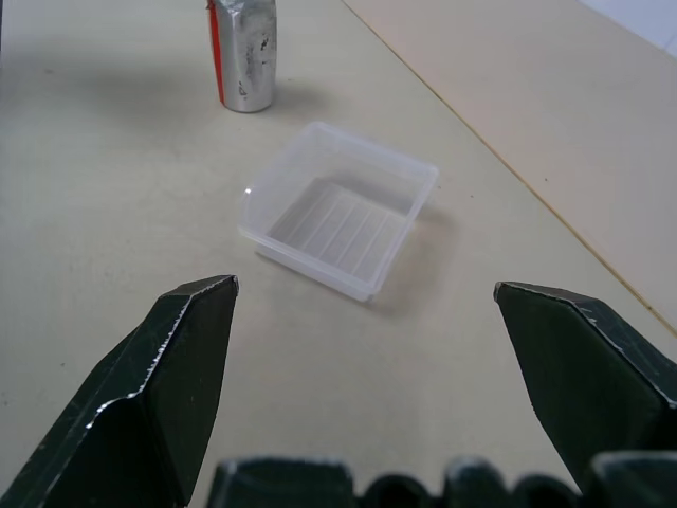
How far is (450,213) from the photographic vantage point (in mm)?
313

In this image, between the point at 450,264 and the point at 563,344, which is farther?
the point at 450,264

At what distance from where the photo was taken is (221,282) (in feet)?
0.297

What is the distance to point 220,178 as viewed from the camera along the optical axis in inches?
12.22

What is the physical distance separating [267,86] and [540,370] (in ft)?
1.107

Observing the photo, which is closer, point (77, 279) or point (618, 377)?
point (618, 377)

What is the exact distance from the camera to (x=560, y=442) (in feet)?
0.254

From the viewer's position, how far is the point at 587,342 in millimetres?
69

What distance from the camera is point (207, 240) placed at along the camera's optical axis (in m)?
0.272

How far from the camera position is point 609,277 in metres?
0.289

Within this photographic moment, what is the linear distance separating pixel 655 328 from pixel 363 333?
7.51 inches

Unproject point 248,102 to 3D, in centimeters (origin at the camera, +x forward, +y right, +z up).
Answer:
(35.7, -7.4, 13.0)

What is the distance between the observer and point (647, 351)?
63 mm

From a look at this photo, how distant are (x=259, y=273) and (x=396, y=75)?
290 millimetres

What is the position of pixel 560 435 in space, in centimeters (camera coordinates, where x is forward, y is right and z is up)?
(7.7, 4.2, -3.4)

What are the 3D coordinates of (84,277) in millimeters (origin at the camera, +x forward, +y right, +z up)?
(243, -147, -14)

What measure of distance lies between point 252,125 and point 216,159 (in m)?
0.054

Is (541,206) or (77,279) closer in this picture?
(77,279)

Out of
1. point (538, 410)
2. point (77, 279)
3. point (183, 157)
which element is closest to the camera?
point (538, 410)

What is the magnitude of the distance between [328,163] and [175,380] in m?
0.285

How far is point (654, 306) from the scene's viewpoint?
0.276m

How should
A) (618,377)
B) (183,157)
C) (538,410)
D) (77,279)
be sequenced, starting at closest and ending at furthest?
(618,377)
(538,410)
(77,279)
(183,157)

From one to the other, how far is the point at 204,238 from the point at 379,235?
118mm
